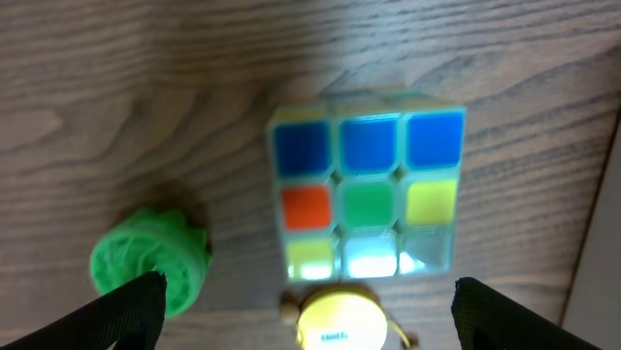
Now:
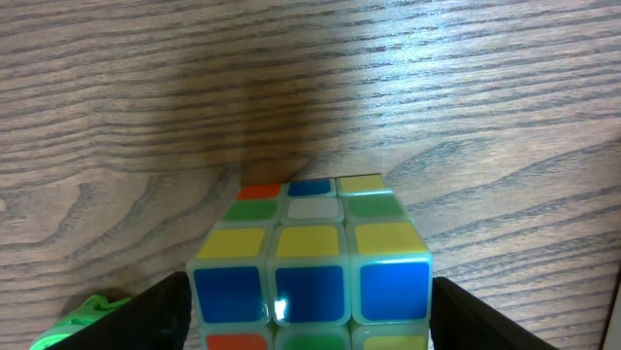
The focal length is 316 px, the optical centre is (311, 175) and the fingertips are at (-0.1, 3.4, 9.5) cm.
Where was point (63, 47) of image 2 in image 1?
out of view
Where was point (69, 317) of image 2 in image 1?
[124, 224]
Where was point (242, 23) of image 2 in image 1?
out of view
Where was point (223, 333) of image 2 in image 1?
[295, 186]
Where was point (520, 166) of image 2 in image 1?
[523, 78]
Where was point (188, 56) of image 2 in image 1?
out of view
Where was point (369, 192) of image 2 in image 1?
[399, 92]
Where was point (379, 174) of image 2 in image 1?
[403, 86]
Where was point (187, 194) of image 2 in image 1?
[230, 109]
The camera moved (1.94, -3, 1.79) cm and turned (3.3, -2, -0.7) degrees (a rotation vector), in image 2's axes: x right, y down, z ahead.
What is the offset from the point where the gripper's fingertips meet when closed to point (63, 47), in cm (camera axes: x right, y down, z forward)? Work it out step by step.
Match in image 1: out of view, so can't triangulate
Depth by eye ≈ 11.2 cm
Right of the camera = (x − centre x) × depth / focal length = (63 − 311) × 11.2 / 316 = -8.8 cm
Down from the camera = (y − centre y) × depth / focal length = (47 − 175) × 11.2 / 316 = -4.5 cm
From the fingertips = (right, down, depth) − fingertips = (-8.8, -4.5, 11.2) − (-0.1, 3.4, 9.5) = (-8.7, -7.9, 1.7) cm
Between the fingers? no
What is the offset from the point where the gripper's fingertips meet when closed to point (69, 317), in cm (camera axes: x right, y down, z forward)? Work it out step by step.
Match in image 1: (124, 224)
Lens distortion: small
With the camera's turn undone = (124, 224) rotated by (-3.3, 2, 0.7) degrees = (136, 239)
Parallax in y = 239 − 317 = -78 px
Pixels from centre = 239 − 175 = 64 px
Depth = (focal length × move down − pixels from centre × move ahead) / parallax = (316 × (-3) − 64 × 1.79) / (-78) = (-948 − 114.56) / (-78) = -1062.56 / (-78) = 13.6 cm
Right of the camera ≈ -10.6 cm
Down from the camera ≈ 6.2 cm
From the fingertips = (right, down, depth) − fingertips = (-10.6, 6.2, 13.6) − (-0.1, 3.4, 9.5) = (-10.5, 2.8, 4.1) cm
Between the fingers? no
